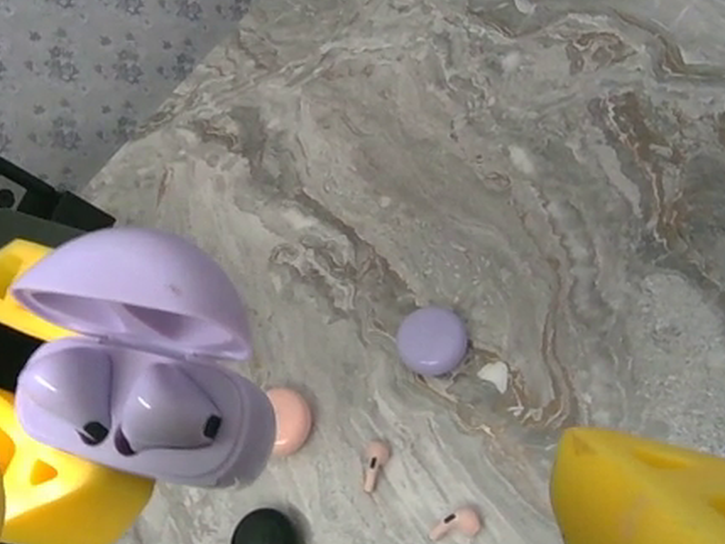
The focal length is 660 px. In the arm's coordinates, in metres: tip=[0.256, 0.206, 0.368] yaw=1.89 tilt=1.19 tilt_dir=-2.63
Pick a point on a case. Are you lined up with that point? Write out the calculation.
Case: pixel (232, 443)
Spot straight below the gripper: below the image
Error right in the image ≈ -0.014 m
Error up in the image ≈ 0.010 m
Image right, in the arm's axes = (cos(yaw), sin(yaw)) = (cos(1.89), sin(1.89)) = (-0.314, 0.949)
Image up, in the arm's axes = (-sin(yaw), cos(yaw)) = (-0.949, -0.314)
Move = error right × image right + error up × image up = -0.014 × (-0.314, 0.949) + 0.010 × (-0.949, -0.314) = (-0.005, -0.016) m
New position = tip + move = (0.256, 0.206) + (-0.005, -0.016) = (0.251, 0.190) m
Length of the move = √((-0.005)² + (-0.016)²) = 0.017 m
Lined up (within 0.02 m)? 0.017 < 0.02, so yes
